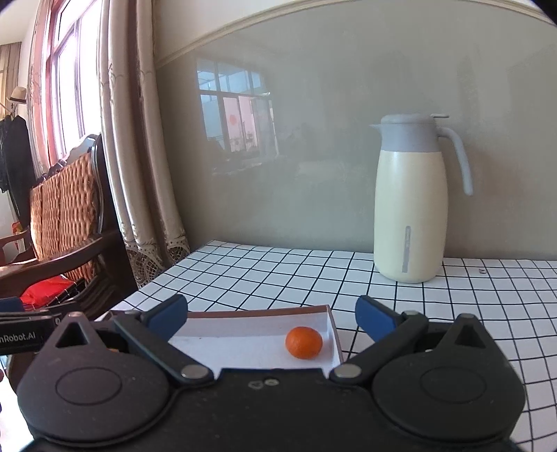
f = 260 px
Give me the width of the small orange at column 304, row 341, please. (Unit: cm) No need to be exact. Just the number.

5

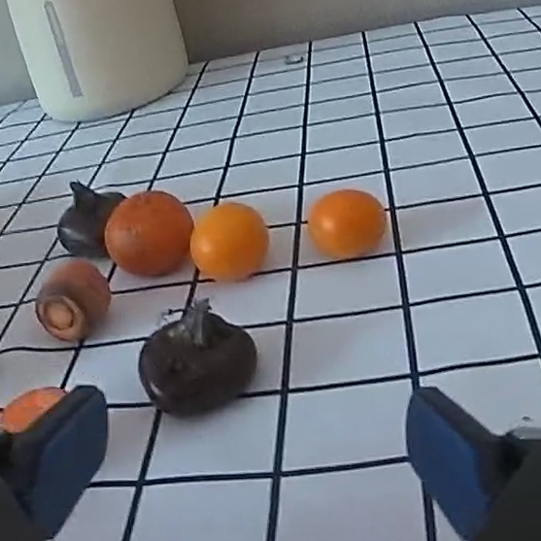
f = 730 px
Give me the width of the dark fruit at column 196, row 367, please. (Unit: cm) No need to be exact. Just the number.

4

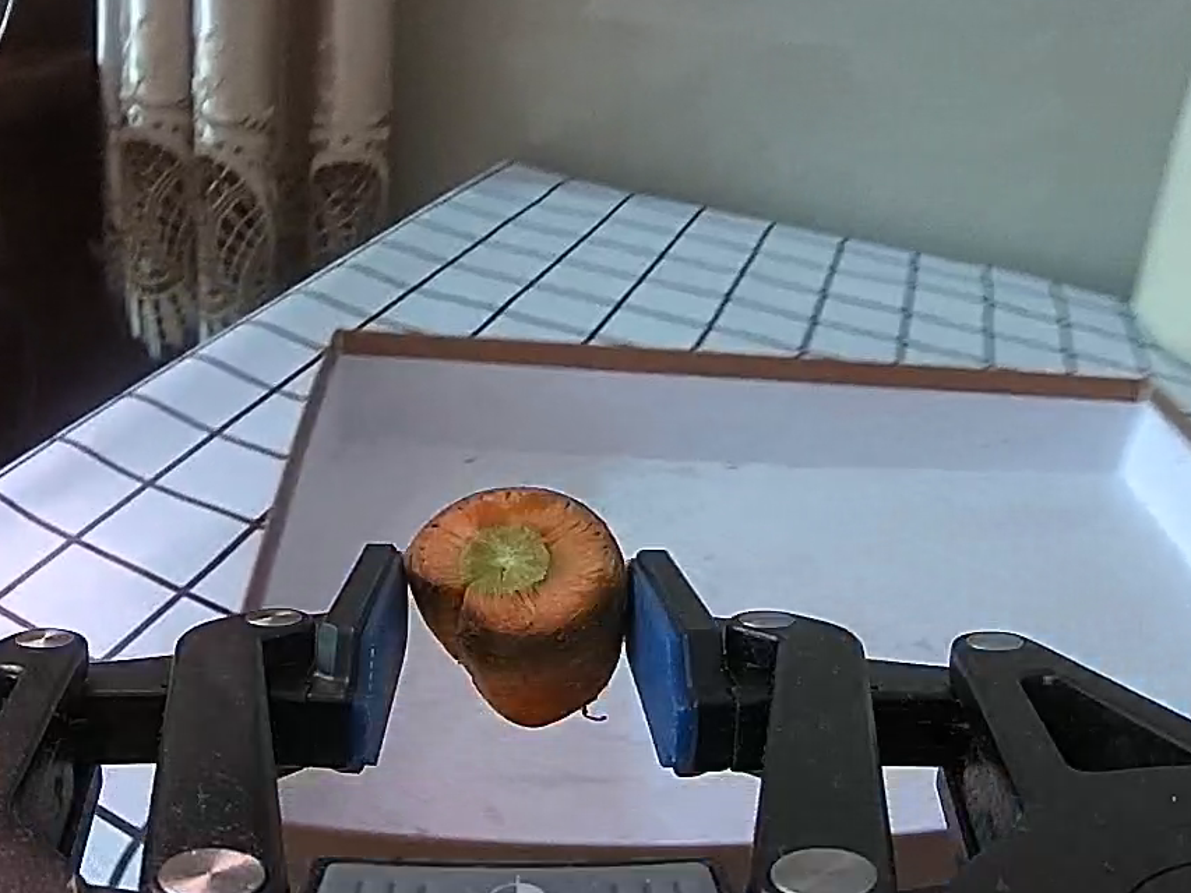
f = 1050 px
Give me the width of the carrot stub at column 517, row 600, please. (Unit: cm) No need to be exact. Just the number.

3

